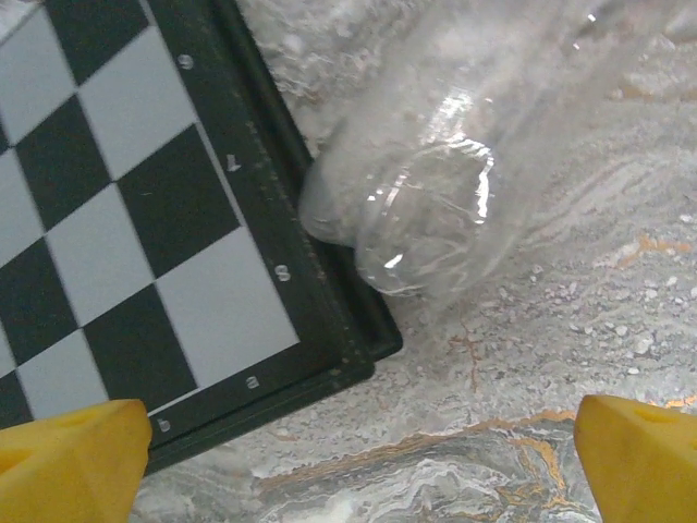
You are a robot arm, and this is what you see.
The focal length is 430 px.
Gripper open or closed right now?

It's open.

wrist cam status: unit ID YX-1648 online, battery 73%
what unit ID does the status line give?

YX-1648

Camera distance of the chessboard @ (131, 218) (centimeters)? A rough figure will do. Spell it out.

fifteen centimetres

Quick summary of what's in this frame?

A dark green and white chessboard and a clear, shiny plastic item sit on a grey marbled surface, with two yellow gripper fingers at the bottom edges.

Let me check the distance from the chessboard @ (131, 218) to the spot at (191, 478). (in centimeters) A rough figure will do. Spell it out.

twelve centimetres

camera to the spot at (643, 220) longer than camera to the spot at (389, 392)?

no

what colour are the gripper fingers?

The gripper fingers are yellow.

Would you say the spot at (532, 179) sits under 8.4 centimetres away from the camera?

no

